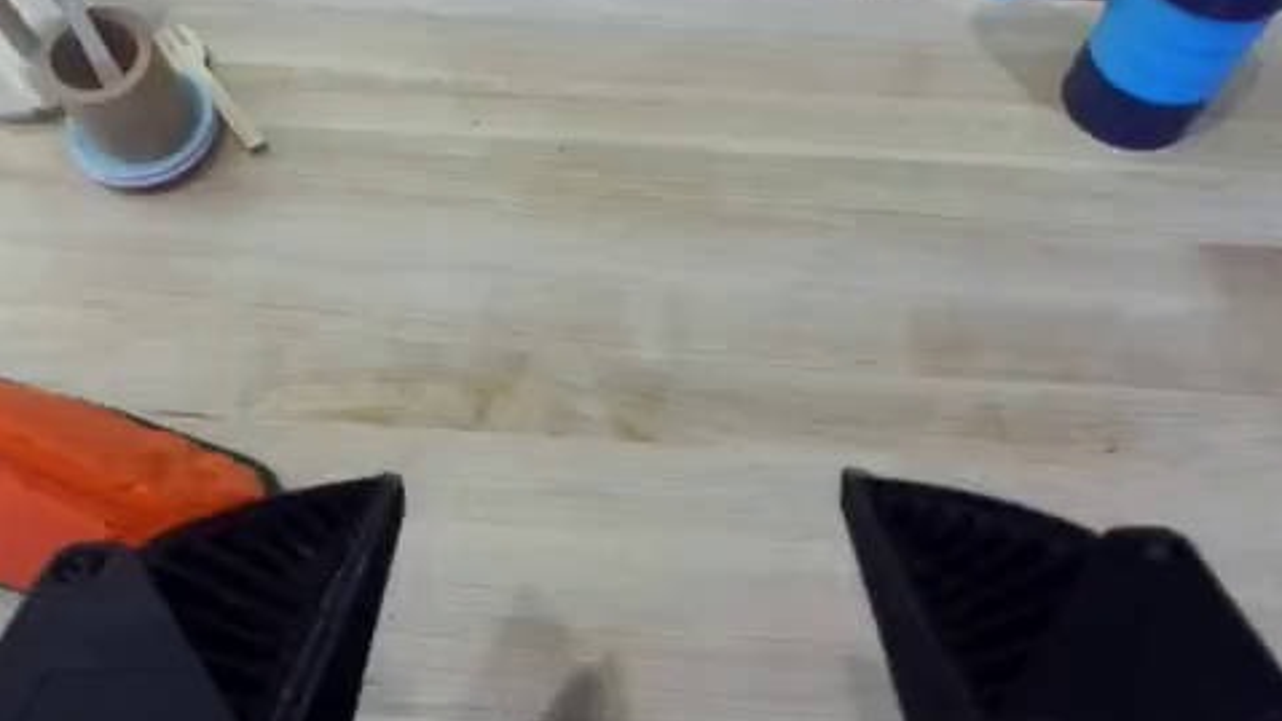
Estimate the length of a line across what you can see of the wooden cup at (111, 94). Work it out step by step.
Physical size ~ 5.5 cm
Edges: (74, 118), (166, 59)
Size in the image = sqrt((166 - 74)**2 + (118 - 59)**2) = 109 px
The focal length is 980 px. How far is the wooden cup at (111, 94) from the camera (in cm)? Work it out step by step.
Depth = focal length * physical size / size in the image = 980 * 5.5 / 109 = 49.4 cm
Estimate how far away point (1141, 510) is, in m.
0.47
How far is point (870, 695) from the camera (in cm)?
43.0
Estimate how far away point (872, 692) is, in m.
0.43
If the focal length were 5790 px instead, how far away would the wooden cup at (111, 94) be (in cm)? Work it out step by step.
Depth = focal length * physical size / size in the image = 5790 * 5.5 / 109 = 292.2 cm
